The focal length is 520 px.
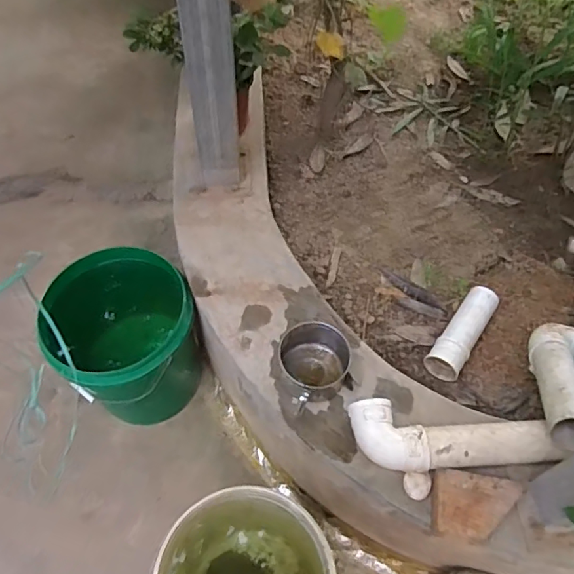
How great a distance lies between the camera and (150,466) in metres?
1.328

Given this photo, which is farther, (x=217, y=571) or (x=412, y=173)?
(x=412, y=173)

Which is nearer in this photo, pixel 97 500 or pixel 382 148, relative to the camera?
pixel 97 500

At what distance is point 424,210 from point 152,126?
4.259 ft

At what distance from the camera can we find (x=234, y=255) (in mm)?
1243

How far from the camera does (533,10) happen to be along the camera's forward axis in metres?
2.352

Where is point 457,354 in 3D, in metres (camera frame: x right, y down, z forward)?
(0.385, 0.153, 1.178)

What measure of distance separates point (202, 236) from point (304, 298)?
296mm

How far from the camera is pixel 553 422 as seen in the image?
0.908 meters

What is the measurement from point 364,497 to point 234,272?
56.0 centimetres

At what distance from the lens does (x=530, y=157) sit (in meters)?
1.714

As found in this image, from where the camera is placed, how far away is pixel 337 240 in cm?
145.7

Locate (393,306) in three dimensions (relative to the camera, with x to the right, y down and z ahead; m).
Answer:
(0.271, 0.051, 1.328)

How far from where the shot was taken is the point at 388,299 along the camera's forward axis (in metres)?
1.342

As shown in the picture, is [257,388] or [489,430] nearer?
[489,430]

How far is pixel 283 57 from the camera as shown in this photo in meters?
2.001

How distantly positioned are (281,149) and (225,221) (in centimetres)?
48.6

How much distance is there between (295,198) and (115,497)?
93.9cm

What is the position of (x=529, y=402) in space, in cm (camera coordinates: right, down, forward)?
(55.1, 26.2, 118.4)

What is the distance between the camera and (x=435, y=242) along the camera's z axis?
4.884ft

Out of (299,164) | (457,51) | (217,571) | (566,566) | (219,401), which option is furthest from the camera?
(457,51)

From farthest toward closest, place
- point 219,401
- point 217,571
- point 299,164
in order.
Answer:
1. point 299,164
2. point 219,401
3. point 217,571

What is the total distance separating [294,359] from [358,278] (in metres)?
0.367
